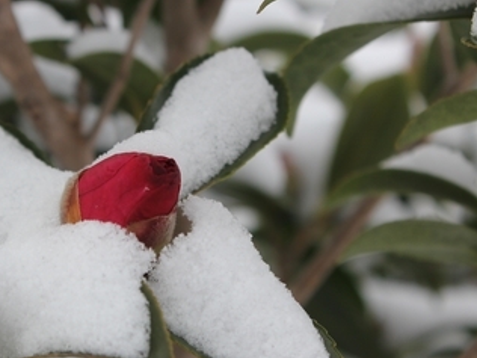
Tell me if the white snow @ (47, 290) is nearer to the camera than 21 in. yes
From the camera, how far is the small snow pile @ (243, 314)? 10.6 in
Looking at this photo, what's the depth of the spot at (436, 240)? 14.9 in
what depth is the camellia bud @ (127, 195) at 10.6 in
